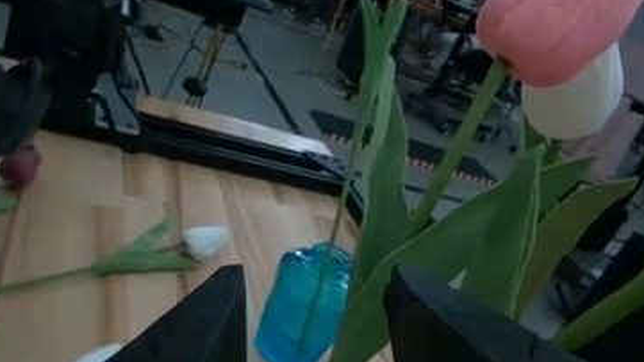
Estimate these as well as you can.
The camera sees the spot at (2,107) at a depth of 12.9 in.
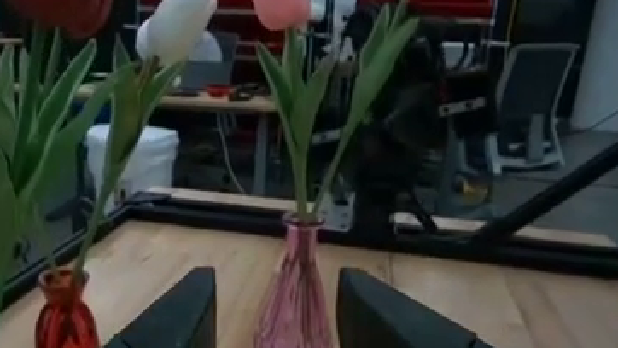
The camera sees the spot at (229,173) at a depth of 134.8 in.
